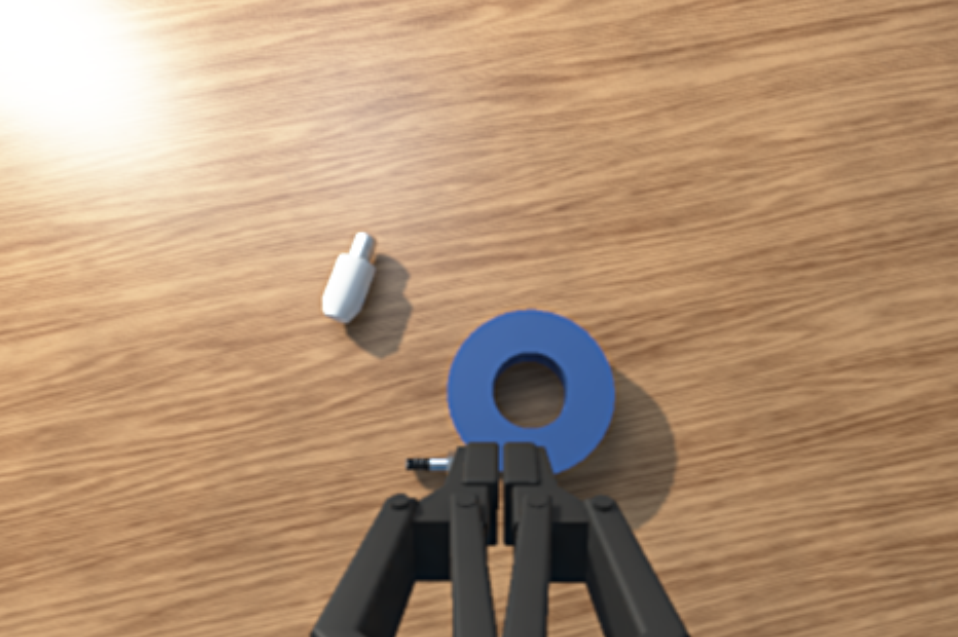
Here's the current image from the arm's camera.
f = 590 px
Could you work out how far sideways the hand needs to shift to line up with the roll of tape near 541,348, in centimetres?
Close to 1.7 cm to the right.
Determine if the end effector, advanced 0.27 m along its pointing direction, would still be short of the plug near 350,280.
no
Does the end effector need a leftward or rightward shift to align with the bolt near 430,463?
Confirmed: left.
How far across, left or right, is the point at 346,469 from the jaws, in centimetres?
Maybe 6.7 cm to the left.
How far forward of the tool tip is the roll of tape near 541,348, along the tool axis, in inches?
I'd say 3.5 in.
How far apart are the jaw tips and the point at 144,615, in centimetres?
It measures 17.8 cm.
